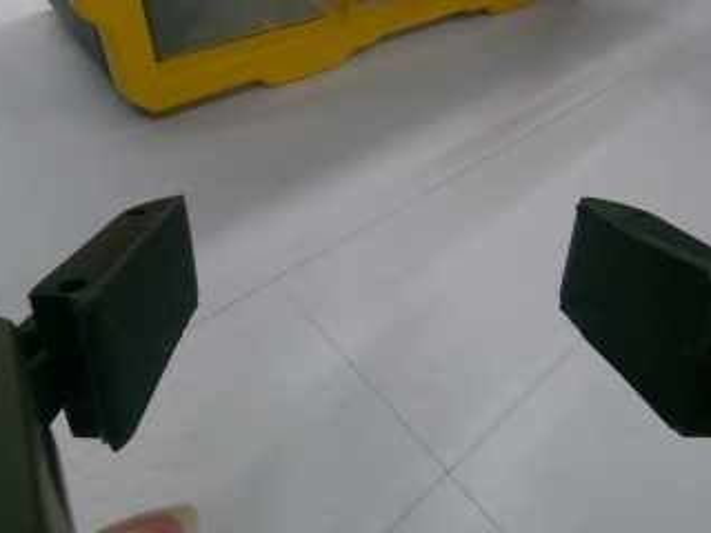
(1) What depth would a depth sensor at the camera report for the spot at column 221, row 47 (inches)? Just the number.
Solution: 9.6
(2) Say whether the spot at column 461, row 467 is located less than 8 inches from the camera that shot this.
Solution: Yes.
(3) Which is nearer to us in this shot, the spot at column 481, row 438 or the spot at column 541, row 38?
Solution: spot at column 481, row 438
